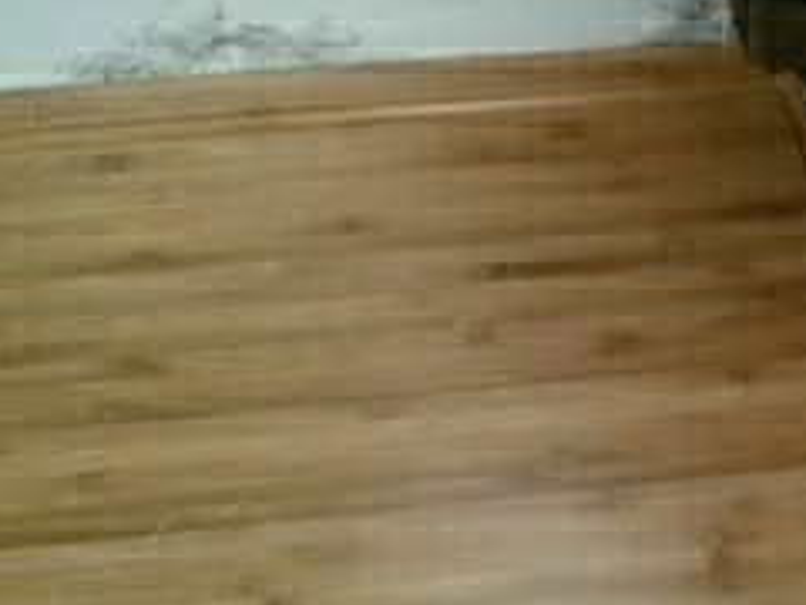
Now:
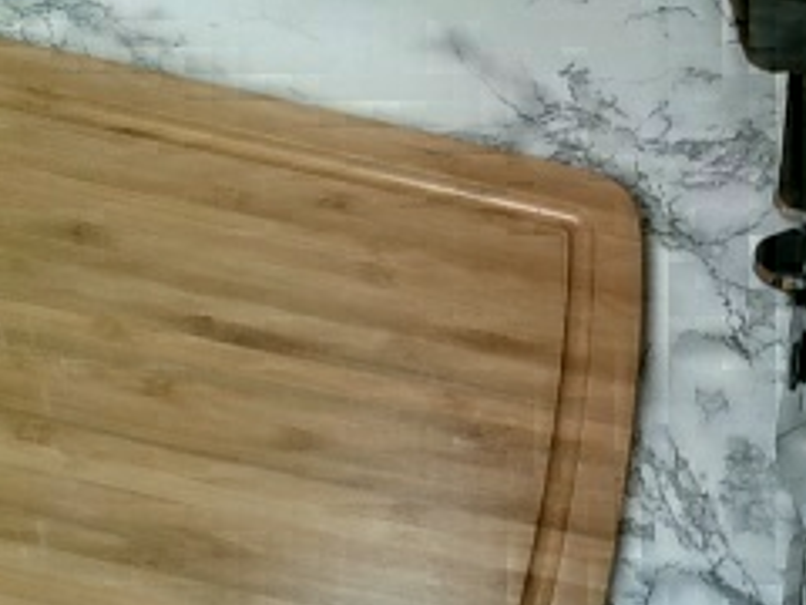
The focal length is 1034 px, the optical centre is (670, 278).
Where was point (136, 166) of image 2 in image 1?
[376, 152]
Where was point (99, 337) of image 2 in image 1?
[406, 310]
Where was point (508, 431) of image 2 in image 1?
[797, 282]
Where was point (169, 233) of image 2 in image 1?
[431, 201]
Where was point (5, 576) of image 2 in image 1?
[407, 542]
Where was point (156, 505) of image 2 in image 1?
[518, 437]
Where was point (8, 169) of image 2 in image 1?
[260, 188]
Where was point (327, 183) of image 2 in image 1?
[552, 117]
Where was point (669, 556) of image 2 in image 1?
out of view
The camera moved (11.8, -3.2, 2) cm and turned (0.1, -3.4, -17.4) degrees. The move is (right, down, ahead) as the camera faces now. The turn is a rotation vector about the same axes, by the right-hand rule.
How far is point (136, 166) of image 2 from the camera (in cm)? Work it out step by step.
In image 1: (376, 152)
Lens distortion: small
Without the rotation = (376, 152) rotated by (-0.1, 3.4, 17.4) degrees = (490, 84)
Parallax in x = 490 - 136 = 354 px
Pixels from centre = 490 - 670 = -180 px
Depth = (focal length * move right - pixels from centre * move ahead) / parallax = (1034 * 11.8 - (-180) * 2) / 354 = (12201.2 - (-360)) / 354 = 12561.2 / 354 = 35.5 cm
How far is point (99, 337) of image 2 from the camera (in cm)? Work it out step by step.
In image 1: (406, 310)
Lens distortion: small
Without the rotation = (406, 310) rotated by (-0.1, 3.4, 17.4) degrees = (472, 241)
Parallax in x = 472 - 99 = 373 px
Pixels from centre = 472 - 670 = -198 px
Depth = (focal length * move right - pixels from centre * move ahead) / parallax = (1034 * 11.8 - (-198) * 2) / 373 = (12201.2 - (-396)) / 373 = 12597.2 / 373 = 33.8 cm
